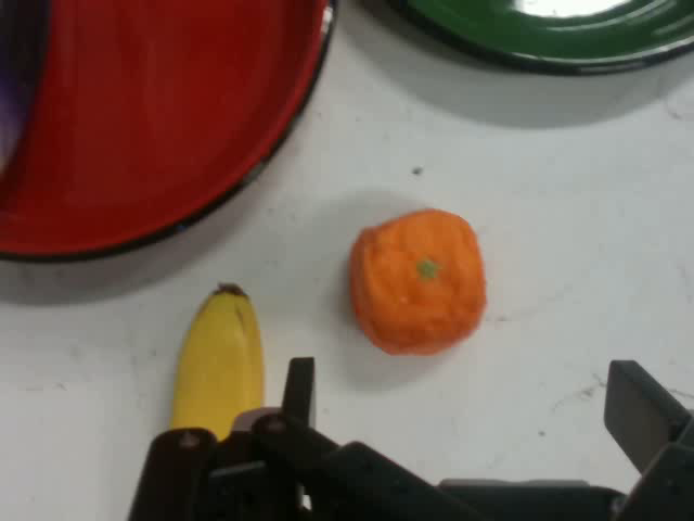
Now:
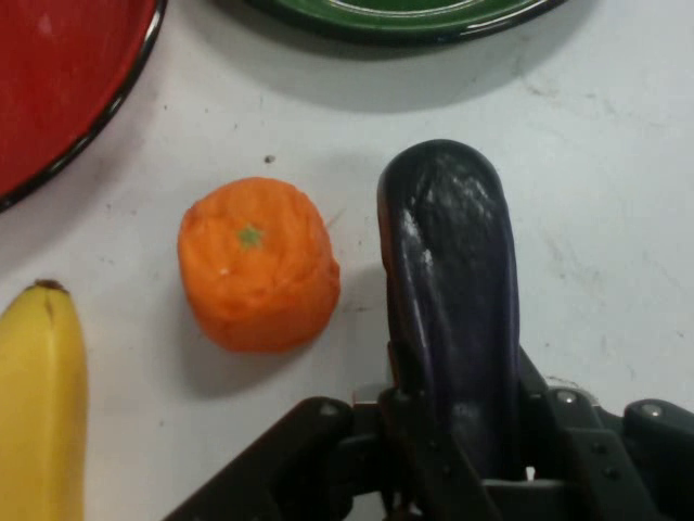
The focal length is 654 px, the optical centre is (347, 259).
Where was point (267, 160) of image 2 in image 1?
[415, 172]
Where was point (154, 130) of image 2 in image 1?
[310, 139]
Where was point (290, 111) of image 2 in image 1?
[437, 124]
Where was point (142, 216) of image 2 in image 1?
[301, 222]
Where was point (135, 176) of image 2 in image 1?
[293, 183]
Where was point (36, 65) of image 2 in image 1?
[197, 69]
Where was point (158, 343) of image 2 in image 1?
[320, 340]
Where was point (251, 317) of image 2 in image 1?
[426, 340]
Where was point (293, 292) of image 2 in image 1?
[464, 321]
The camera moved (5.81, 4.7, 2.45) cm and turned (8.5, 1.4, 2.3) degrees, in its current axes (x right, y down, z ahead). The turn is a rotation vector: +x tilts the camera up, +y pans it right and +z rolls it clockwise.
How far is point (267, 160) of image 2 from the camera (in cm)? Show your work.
Same point in image 1: (415, 172)
Lens distortion: small
Corrected for the turn = (415, 172) rotated by (-8.5, -1.4, -2.3) degrees = (397, 267)
Disparity in x = 397 - 267 = 130 px
Pixels from centre = 397 - 347 = 50 px
Depth = (focal length * move right - pixels from centre * move ahead) / disparity = (654 * 5.81 - 50 * 2.45) / 130 = (3799.74 - 122.5) / 130 = 3677.24 / 130 = 28.3 cm
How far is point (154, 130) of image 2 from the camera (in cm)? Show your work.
Same point in image 1: (310, 139)
Lens distortion: small
Corrected for the turn = (310, 139) rotated by (-8.5, -1.4, -2.3) degrees = (292, 239)
Disparity in x = 292 - 154 = 138 px
Pixels from centre = 292 - 347 = -55 px
Depth = (focal length * move right - pixels from centre * move ahead) / disparity = (654 * 5.81 - (-55) * 2.45) / 138 = (3799.74 - (-134.75)) / 138 = 3934.49 / 138 = 28.5 cm
